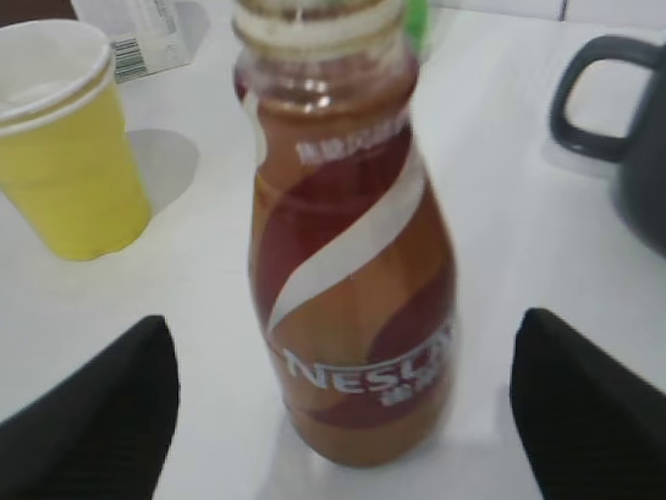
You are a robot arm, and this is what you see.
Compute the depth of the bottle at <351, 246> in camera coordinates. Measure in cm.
About 10.9 cm
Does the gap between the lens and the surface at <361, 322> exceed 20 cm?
Nope
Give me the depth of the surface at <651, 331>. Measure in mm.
About 189 mm
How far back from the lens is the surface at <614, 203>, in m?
About 0.230 m
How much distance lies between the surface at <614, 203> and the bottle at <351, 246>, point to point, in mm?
About 161 mm
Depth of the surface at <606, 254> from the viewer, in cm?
About 21.3 cm
